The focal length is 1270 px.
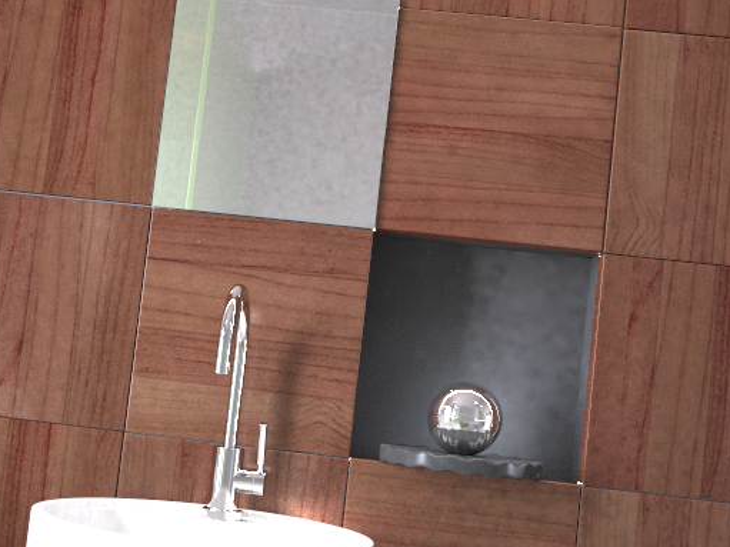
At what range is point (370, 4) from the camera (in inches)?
70.6

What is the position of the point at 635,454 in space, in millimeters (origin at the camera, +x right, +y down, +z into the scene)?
(365, 246, 1736)

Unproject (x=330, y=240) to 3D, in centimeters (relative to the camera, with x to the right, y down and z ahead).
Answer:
(-5, -5, 177)

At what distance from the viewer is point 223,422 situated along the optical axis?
1.75 metres

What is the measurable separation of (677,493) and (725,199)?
1.33 ft

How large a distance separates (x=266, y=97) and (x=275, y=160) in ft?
0.30

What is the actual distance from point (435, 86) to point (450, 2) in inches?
4.9

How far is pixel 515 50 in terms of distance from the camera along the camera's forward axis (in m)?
1.79

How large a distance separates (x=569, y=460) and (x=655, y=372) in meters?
0.20

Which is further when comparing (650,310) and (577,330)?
(577,330)

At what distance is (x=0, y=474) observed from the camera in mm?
1748

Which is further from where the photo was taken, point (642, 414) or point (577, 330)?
point (577, 330)

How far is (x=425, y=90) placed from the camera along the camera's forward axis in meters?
1.79

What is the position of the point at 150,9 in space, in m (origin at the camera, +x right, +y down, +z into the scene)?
(-0.31, -0.38, 1.80)

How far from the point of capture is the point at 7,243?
5.83 ft

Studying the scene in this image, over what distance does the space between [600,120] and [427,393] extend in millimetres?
462

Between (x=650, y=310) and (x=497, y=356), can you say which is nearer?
(x=650, y=310)

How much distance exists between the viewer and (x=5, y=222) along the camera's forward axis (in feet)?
5.84

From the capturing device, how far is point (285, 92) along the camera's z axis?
179 centimetres

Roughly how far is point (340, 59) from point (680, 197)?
1.67ft

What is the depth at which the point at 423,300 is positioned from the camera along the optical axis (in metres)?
1.88
